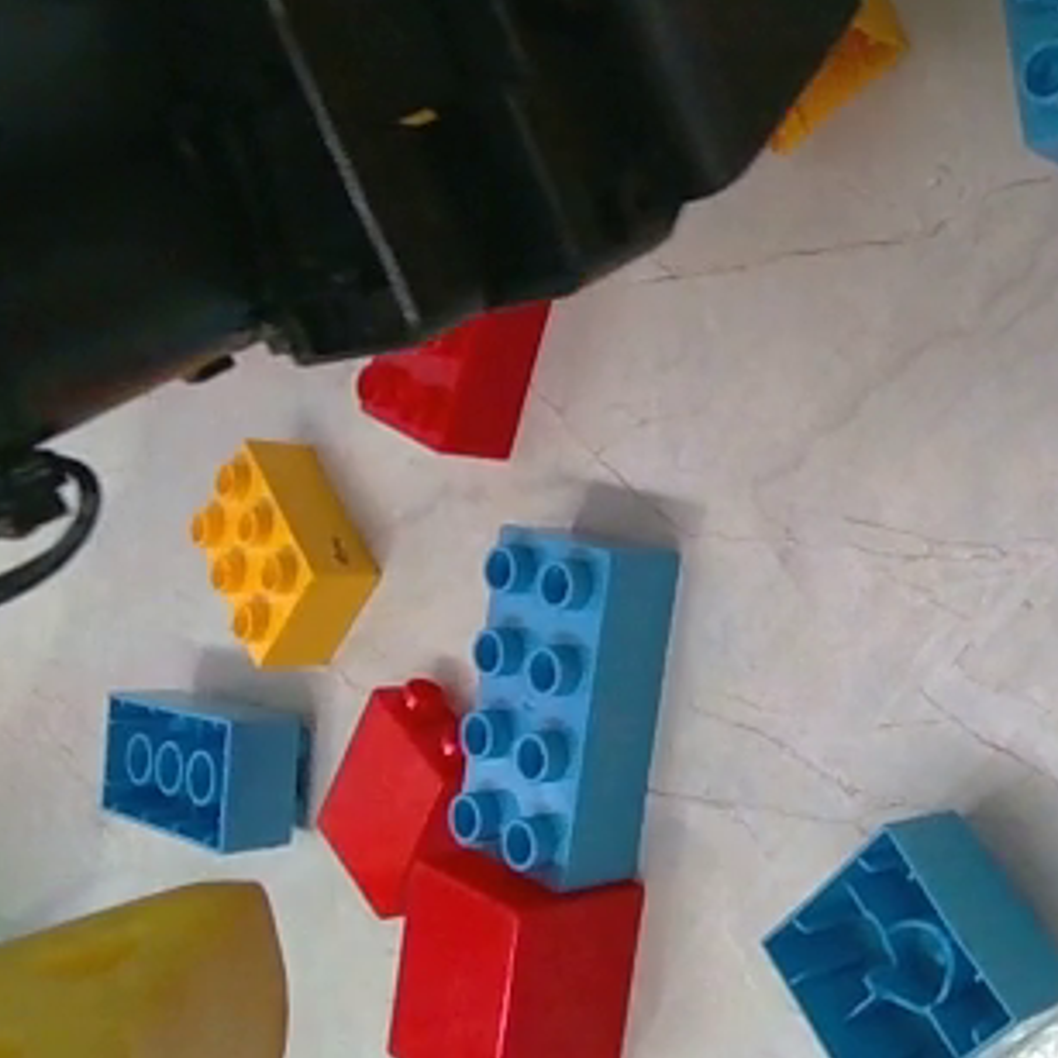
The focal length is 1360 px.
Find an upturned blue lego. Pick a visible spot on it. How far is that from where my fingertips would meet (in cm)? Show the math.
Where the fingertips would meet: pixel (708, 952), depth ≈ 9.3 cm
Upturned blue lego: pixel (921, 966), depth ≈ 20.4 cm
Ahead = object depth - fingertip depth = 20.4 - 9.3 = 11.1 cm
Right of the fingertips ≈ 3.4 cm
Down from the fingertips ≈ 4.4 cm
Total distance = √(ahead² + right² + down²) = √(11.1² + 3.4² + 4.4²) = 12.4 cm
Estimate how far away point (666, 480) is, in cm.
26.3
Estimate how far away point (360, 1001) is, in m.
0.314
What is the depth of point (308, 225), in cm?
15.6
